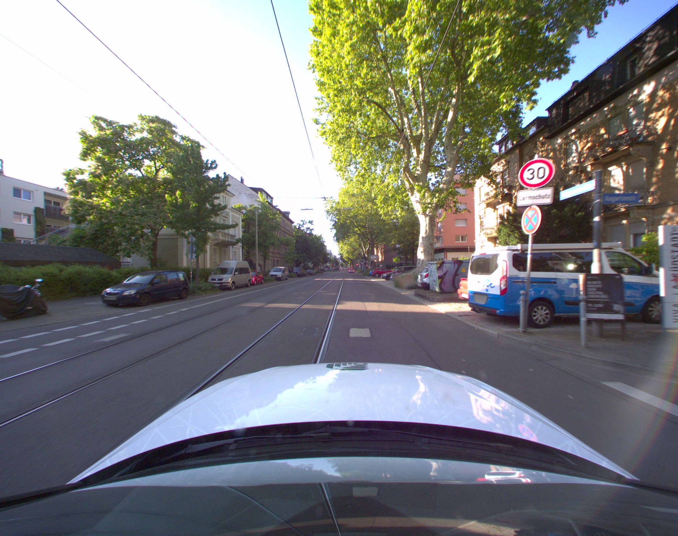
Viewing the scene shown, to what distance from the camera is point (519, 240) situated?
18745 millimetres

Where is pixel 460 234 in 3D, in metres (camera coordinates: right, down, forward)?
(20.68, -5.65, 44.91)

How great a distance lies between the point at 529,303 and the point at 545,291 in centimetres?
54

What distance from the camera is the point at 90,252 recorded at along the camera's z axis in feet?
53.6

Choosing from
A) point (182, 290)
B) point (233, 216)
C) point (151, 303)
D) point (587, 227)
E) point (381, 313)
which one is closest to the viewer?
point (381, 313)

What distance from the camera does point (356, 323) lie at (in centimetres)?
710

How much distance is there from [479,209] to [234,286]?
101ft

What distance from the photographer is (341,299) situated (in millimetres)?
12796

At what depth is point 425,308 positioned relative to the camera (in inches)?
386

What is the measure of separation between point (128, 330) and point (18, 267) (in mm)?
10137

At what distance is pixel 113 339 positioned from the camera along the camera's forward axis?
571 cm

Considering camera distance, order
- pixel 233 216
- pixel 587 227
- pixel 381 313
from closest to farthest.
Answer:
pixel 381 313
pixel 587 227
pixel 233 216

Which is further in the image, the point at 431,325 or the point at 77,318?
the point at 77,318

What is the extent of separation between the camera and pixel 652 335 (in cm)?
509

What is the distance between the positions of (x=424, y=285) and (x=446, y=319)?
793 centimetres

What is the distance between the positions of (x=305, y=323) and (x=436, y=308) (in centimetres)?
530

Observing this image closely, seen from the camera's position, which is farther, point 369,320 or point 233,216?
point 233,216

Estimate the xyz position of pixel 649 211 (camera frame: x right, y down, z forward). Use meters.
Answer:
(17.26, -3.08, 14.33)

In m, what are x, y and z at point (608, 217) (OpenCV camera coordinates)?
(17.32, -3.18, 16.63)

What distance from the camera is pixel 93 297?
43.8 ft

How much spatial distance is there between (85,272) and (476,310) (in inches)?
749

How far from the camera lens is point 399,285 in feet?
61.3

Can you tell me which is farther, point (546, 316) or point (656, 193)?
point (656, 193)
